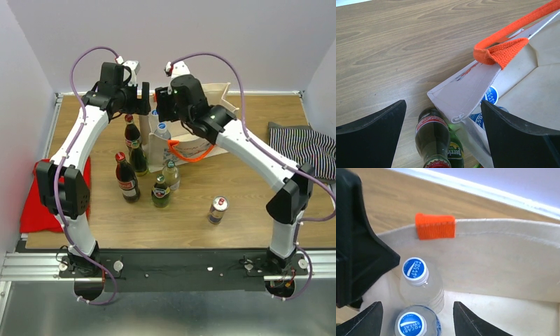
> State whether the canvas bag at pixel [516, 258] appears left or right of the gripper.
Right
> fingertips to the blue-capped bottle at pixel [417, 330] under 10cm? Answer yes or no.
Yes
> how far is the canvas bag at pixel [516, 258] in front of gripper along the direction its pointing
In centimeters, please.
10cm
